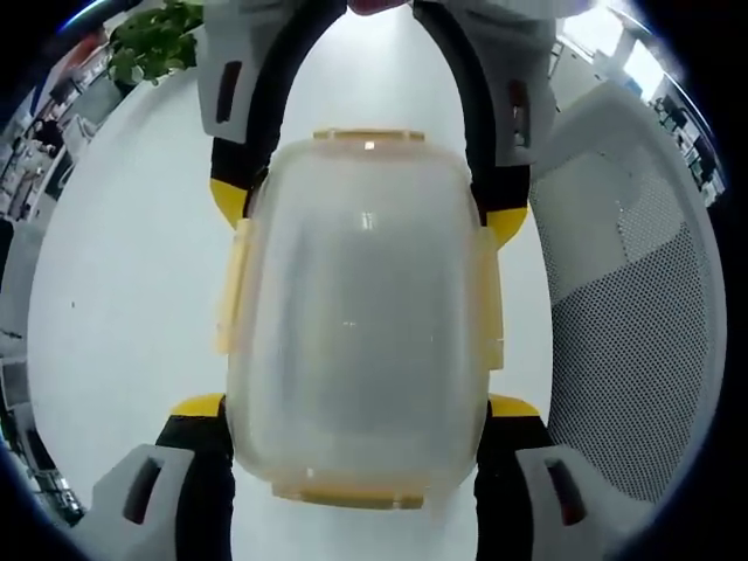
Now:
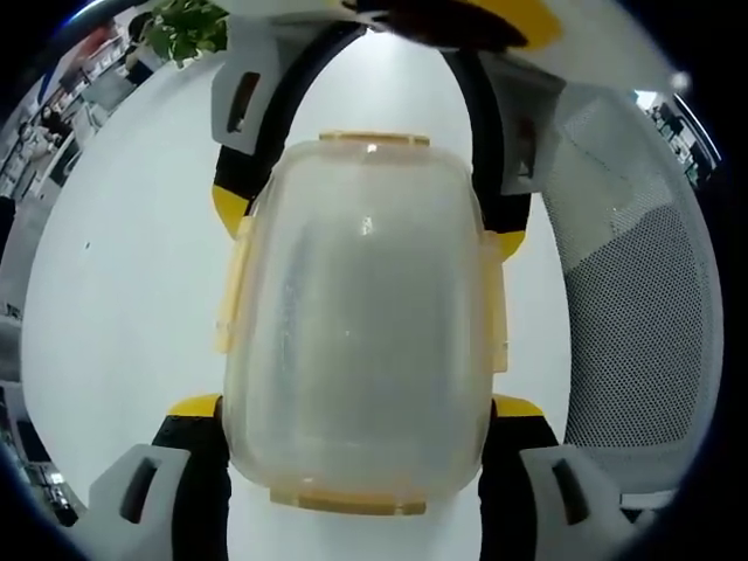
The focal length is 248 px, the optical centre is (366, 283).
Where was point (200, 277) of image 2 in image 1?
[170, 379]
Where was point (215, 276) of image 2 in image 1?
[182, 382]
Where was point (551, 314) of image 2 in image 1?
hidden
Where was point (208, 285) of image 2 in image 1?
[178, 390]
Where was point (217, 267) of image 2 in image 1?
[182, 373]
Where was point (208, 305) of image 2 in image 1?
hidden
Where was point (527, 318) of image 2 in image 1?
hidden
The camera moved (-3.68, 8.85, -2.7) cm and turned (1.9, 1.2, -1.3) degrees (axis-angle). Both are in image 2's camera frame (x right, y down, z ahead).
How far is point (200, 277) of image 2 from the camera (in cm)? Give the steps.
Same point in image 1: (170, 379)
Lens distortion: too large to triangulate
Depth: about 17.1 cm
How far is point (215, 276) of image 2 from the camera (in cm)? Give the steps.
Same point in image 1: (182, 382)
Lens distortion: too large to triangulate
Depth: about 17.1 cm
